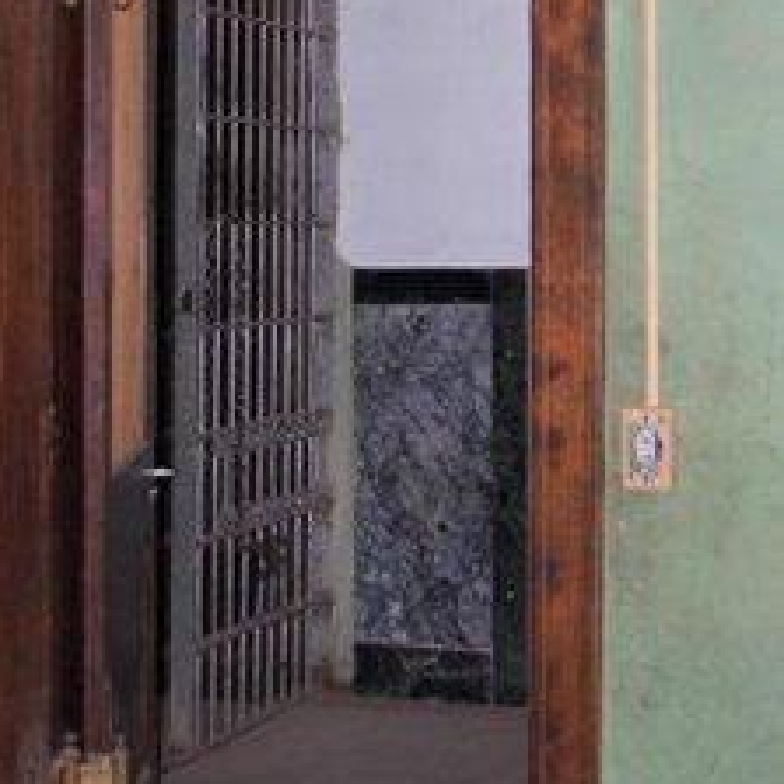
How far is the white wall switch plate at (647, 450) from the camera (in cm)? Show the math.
Endpoints: (647, 407), (647, 493)
Real size ≈ 12.5 cm
Size in pixels = 493 - 407 = 86 px
Focal length ≈ 1940 px
Distance = focal length × real size / size in pixels = 1940 × 12.5 / 86 = 282.0 cm
